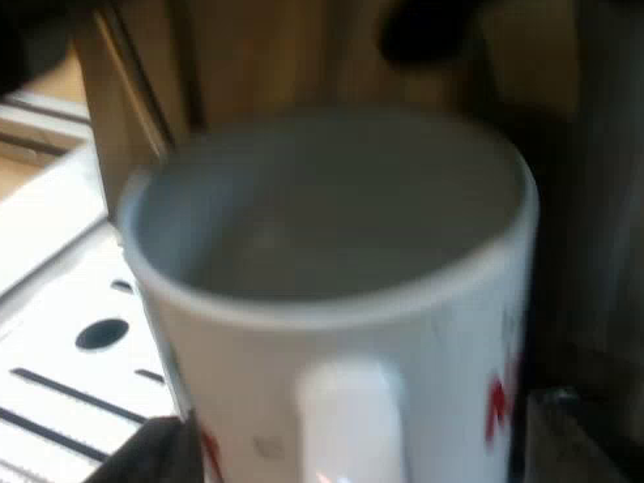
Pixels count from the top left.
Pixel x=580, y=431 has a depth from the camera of 10.4cm.
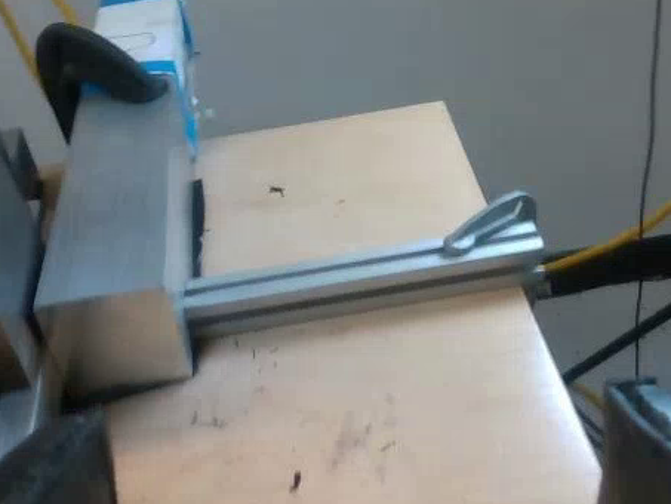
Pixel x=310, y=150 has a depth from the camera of 78.4cm.
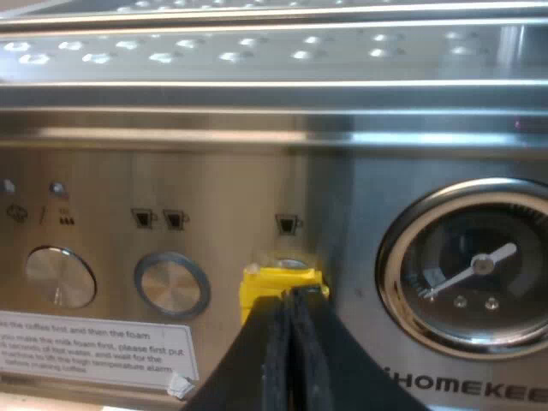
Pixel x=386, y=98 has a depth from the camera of 9.4cm.
